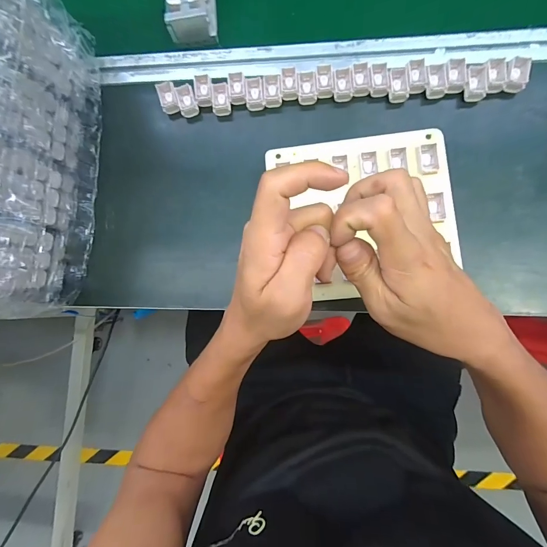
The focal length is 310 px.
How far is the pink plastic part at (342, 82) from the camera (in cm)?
37.5
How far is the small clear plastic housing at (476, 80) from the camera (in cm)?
36.0
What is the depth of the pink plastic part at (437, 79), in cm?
36.5
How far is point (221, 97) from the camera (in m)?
0.387
